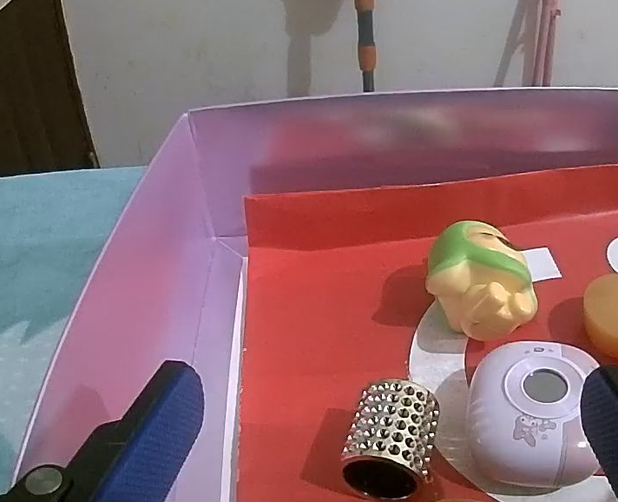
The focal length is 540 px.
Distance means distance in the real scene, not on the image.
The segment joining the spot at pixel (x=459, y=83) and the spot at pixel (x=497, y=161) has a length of 937 millimeters.
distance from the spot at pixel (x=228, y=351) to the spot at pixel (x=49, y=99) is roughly 1084 millimeters
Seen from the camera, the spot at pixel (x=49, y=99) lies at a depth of 1059 millimeters.
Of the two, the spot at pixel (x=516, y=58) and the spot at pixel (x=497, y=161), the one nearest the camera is the spot at pixel (x=497, y=161).
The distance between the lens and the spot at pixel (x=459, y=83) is 1082 millimeters.
